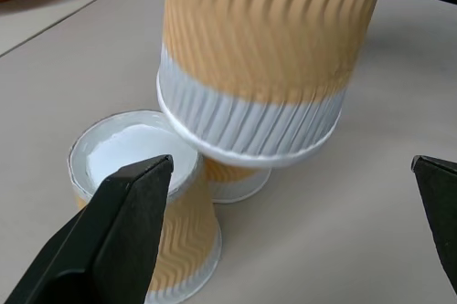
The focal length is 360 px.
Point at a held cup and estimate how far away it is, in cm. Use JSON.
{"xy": [271, 34], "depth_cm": 9.9}
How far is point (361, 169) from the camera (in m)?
0.249
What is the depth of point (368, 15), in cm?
11.1
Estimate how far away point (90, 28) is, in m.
0.333
